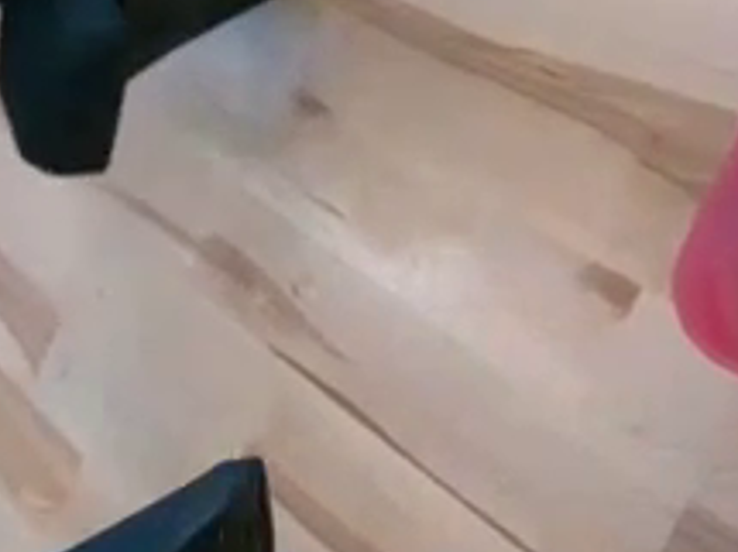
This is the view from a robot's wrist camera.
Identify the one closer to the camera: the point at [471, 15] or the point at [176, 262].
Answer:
point at [471, 15]
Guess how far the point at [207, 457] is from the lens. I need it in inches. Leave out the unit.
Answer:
16.8
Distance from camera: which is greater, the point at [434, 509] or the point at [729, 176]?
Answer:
point at [434, 509]
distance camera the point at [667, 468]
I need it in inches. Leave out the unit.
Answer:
11.9
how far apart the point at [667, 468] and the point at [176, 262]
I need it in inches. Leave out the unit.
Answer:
8.8
